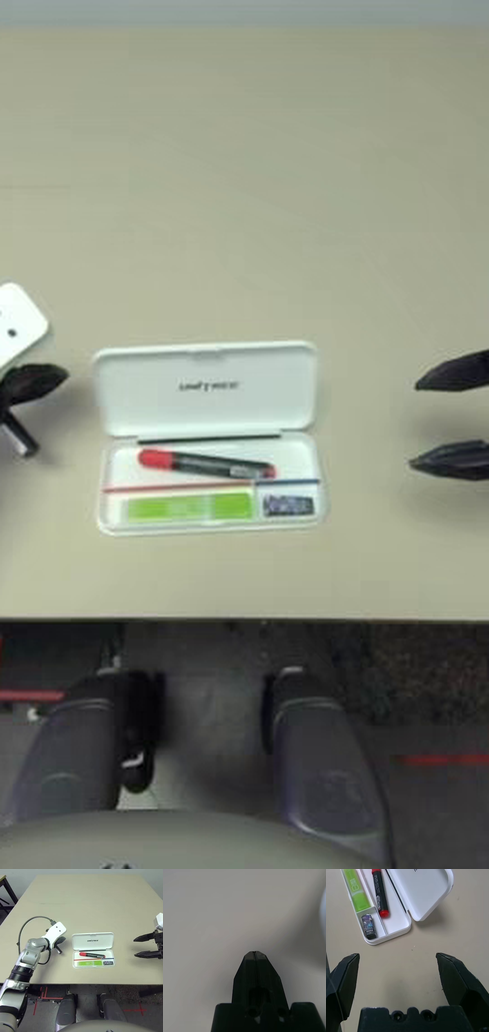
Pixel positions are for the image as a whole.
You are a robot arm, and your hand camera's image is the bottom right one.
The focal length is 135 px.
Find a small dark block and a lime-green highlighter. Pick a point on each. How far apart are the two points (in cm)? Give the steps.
Small dark block: at (368, 926), depth ≈ 22.7 cm
Lime-green highlighter: at (356, 892), depth ≈ 24.8 cm
Gap across the image ≈ 7.1 cm
Depth gap = 24.8 - 22.7 = 2.1 cm
Total distance = sqrt(gap across the image^2 + depth gap^2) = sqrt(7.1^2 + 2.1^2) = 7.4 cm
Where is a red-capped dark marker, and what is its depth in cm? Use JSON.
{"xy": [380, 892], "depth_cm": 24.2}
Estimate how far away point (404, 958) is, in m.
0.225
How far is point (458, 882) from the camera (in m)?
0.255
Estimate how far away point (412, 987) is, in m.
0.212
